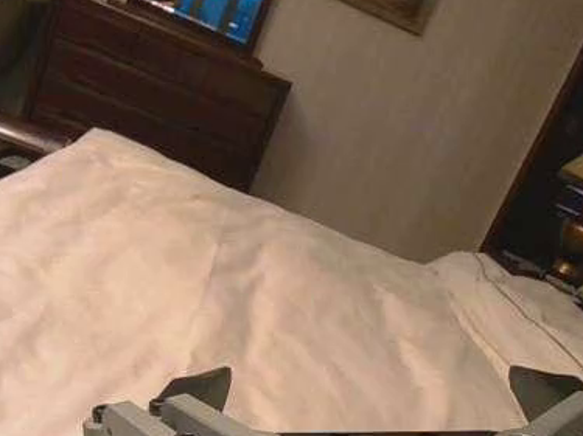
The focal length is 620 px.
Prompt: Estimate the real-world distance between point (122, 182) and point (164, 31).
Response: ~174 centimeters

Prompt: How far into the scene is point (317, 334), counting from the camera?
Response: ~101 centimeters

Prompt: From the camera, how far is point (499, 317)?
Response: ~142 centimeters

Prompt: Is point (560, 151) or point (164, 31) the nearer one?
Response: point (164, 31)

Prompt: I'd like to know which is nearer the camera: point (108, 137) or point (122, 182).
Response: point (122, 182)

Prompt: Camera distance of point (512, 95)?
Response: ~355 centimeters

